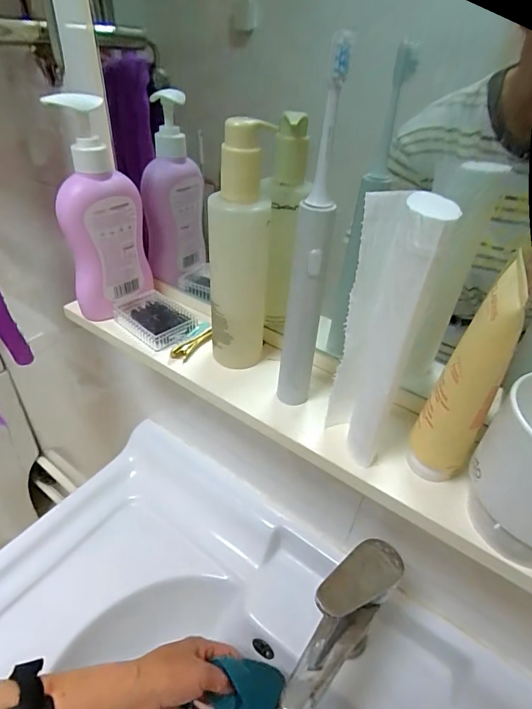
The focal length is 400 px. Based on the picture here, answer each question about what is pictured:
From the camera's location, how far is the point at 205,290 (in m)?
0.468

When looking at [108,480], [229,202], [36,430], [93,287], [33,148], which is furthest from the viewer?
[36,430]

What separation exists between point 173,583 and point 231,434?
0.212m

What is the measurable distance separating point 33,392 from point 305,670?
1082 mm

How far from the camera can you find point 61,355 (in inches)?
43.42

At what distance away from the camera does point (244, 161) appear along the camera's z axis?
0.279 meters

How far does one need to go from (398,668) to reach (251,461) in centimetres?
29.6

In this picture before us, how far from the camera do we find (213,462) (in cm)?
62.3

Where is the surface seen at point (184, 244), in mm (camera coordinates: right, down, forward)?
(-95, -128, 472)

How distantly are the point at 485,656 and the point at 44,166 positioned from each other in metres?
1.056

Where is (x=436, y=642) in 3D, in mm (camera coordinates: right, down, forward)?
(196, 333, 466)

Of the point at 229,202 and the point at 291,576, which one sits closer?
the point at 229,202

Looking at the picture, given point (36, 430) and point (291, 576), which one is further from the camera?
point (36, 430)

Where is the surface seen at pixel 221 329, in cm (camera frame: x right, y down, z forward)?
(-3.8, -2.2, 35.2)

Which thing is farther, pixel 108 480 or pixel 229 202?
pixel 108 480

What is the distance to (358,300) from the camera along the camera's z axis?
0.250m

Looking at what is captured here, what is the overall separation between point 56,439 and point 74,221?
1.086 meters

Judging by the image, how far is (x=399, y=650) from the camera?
18.55 inches

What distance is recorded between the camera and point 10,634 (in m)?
0.483

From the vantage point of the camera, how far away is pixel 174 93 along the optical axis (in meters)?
0.418

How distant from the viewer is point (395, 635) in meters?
0.481

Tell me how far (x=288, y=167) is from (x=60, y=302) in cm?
79.3

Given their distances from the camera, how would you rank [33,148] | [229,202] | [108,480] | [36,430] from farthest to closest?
[36,430], [33,148], [108,480], [229,202]
